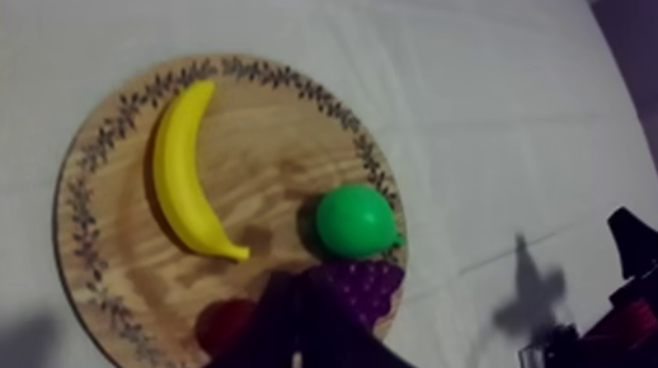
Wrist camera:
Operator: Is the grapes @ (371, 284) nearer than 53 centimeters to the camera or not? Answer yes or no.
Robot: yes
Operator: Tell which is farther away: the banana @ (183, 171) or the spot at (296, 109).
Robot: The spot at (296, 109) is more distant.
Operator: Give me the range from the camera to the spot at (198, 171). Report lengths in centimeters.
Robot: Around 41.8 centimeters.
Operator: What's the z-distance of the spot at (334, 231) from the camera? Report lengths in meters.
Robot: It's about 0.423 meters away.
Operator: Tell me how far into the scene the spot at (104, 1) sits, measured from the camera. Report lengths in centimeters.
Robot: Approximately 42.1 centimeters.
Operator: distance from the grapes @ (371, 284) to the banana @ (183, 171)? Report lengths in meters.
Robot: Close to 0.184 meters.
